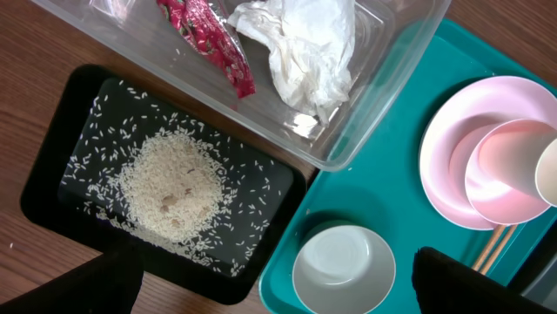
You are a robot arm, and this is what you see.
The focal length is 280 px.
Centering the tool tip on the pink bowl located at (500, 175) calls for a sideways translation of 9.8 in right.
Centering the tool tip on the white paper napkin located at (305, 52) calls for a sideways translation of 1.0 in right.
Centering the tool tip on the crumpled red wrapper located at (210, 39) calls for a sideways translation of 2.8 in left.
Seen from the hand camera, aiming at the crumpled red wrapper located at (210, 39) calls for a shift up.
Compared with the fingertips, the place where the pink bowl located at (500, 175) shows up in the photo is higher.
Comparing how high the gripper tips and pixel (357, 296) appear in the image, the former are higher.
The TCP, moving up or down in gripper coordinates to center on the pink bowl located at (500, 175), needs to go 3.4 in down.
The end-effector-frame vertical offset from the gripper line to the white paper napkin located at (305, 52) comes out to 1.6 in up.
